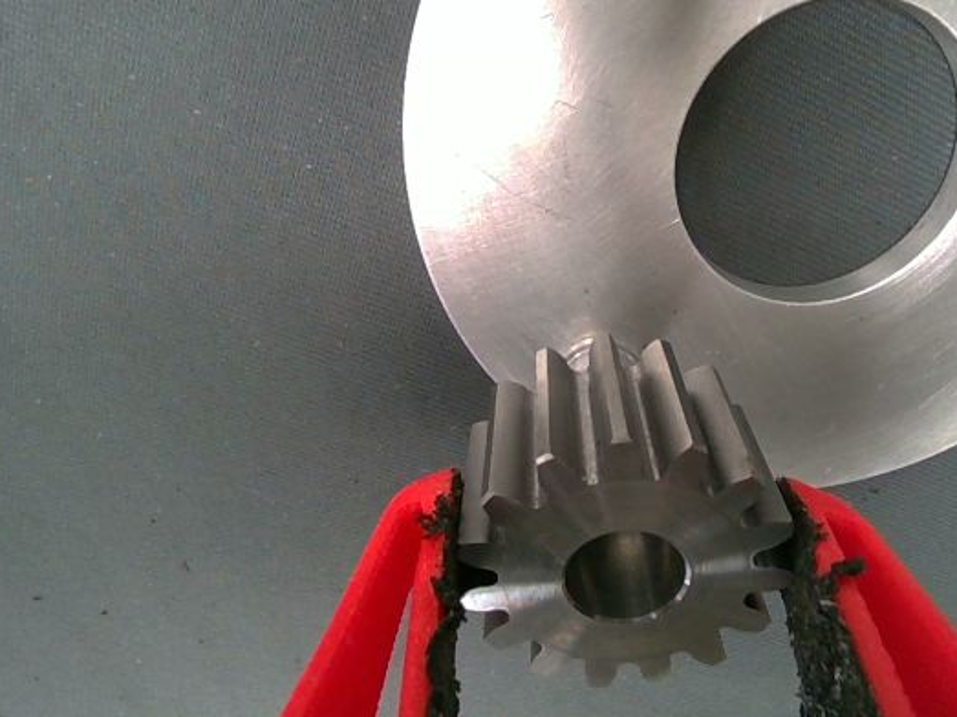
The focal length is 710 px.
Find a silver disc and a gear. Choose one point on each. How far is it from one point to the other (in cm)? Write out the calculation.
Silver disc: at (577, 21), depth ≈ 10.4 cm
Gear: at (624, 513), depth ≈ 8.1 cm
Difference in the image plane ≈ 6.6 cm
Depth difference = 10.4 - 8.1 = 2.3 cm
Distance = √(difference in the image plane² + depth difference²) = √(6.6² + 2.3²) = 7.0 cm
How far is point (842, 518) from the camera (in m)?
0.081
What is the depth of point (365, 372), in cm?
13.6
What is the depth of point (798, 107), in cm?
11.7
